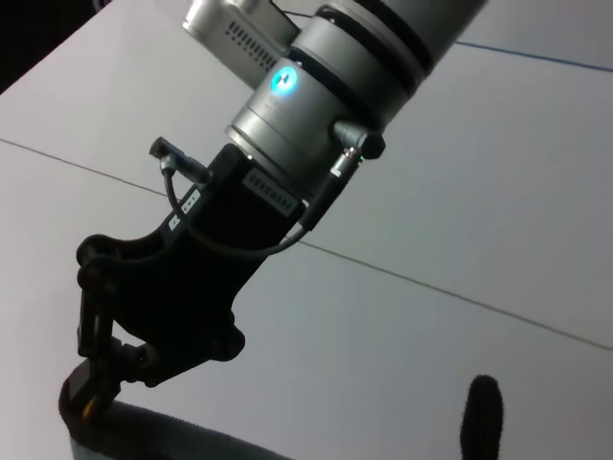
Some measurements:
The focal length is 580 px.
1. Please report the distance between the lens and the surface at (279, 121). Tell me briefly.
Roughly 23.5 cm.
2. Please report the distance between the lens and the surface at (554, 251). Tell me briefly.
Roughly 52.1 cm.
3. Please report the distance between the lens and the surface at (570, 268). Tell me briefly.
Roughly 50.9 cm.
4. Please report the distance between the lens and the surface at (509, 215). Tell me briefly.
Roughly 54.9 cm.
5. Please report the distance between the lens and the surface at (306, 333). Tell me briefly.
Roughly 49.9 cm.
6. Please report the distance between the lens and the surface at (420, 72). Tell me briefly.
Roughly 23.8 cm.
